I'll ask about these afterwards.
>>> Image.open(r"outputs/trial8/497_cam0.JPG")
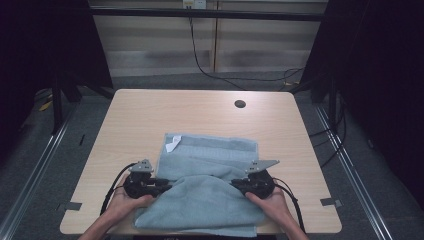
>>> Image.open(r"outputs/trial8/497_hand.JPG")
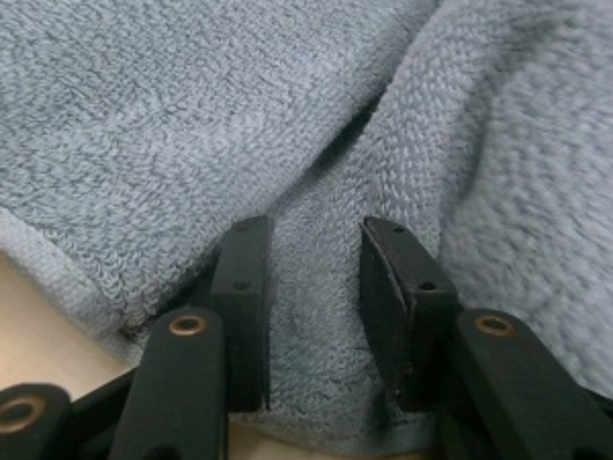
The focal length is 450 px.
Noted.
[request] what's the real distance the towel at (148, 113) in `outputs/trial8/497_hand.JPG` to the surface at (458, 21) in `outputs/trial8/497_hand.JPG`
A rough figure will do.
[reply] about 3in
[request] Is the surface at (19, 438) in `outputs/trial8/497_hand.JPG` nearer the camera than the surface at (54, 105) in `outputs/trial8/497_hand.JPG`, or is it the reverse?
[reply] the surface at (19, 438) in `outputs/trial8/497_hand.JPG`
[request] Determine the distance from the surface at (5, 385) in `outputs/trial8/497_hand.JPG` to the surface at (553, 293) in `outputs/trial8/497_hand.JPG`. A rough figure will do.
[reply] about 5in
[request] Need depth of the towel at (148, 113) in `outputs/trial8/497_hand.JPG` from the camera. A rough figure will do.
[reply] about 4in
